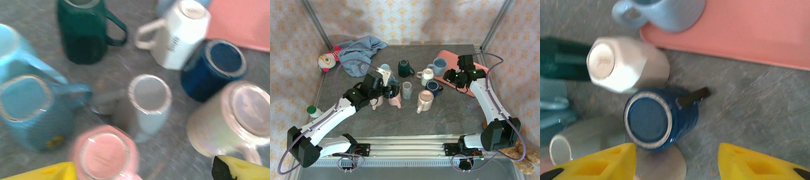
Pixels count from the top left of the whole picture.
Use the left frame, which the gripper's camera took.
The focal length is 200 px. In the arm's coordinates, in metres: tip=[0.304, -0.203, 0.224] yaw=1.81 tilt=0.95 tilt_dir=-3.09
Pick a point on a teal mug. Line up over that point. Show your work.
Teal mug: at (27, 111)
Where the gripper would land: (119, 179)
Offset right in the image ≈ -0.096 m
Offset up in the image ≈ 0.063 m
Image right, in the arm's axes = (cos(yaw), sin(yaw)) = (cos(1.81), sin(1.81)) = (-0.237, 0.972)
Image up, in the arm's axes = (-sin(yaw), cos(yaw)) = (-0.972, -0.237)
Move = offset right × image right + offset up × image up = -0.096 × (-0.237, 0.972) + 0.063 × (-0.972, -0.237) = (-0.038, -0.108) m
Goal = tip + move = (0.304, -0.203) + (-0.038, -0.108) = (0.266, -0.311) m
Distance to move = √((-0.038)² + (-0.108)²) = 0.114 m
Lined up before moving (within 0.02 m)? 0.114 ≥ 0.02, so no
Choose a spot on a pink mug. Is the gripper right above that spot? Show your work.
Pink mug: at (106, 165)
Where the gripper would land: (119, 179)
Offset right in the image ≈ -0.013 m
Offset up in the image ≈ 0.011 m
Image right, in the arm's axes = (cos(yaw), sin(yaw)) = (cos(1.81), sin(1.81)) = (-0.237, 0.972)
Image up, in the arm's axes = (-sin(yaw), cos(yaw)) = (-0.972, -0.237)
Move = offset right × image right + offset up × image up = -0.013 × (-0.237, 0.972) + 0.011 × (-0.972, -0.237) = (-0.008, -0.015) m
Goal = tip + move = (0.304, -0.203) + (-0.008, -0.015) = (0.296, -0.218) m
Distance to move = √((-0.008)² + (-0.015)²) = 0.017 m
Lined up (within 0.02 m)? 0.017 < 0.02, so yes
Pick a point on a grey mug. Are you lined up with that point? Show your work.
Grey mug: at (146, 101)
Where the gripper would land: (119, 179)
Offset right in the image ≈ 0.029 m
Offset up in the image ≈ 0.087 m
Image right, in the arm's axes = (cos(yaw), sin(yaw)) = (cos(1.81), sin(1.81)) = (-0.237, 0.972)
Image up, in the arm's axes = (-sin(yaw), cos(yaw)) = (-0.972, -0.237)
Move = offset right × image right + offset up × image up = 0.029 × (-0.237, 0.972) + 0.087 × (-0.972, -0.237) = (-0.091, 0.008) m
Goal = tip + move = (0.304, -0.203) + (-0.091, 0.008) = (0.213, -0.195) m
Distance to move = √((-0.091)² + 0.008²) = 0.091 m
Lined up (within 0.02 m)? 0.091 ≥ 0.02, so no
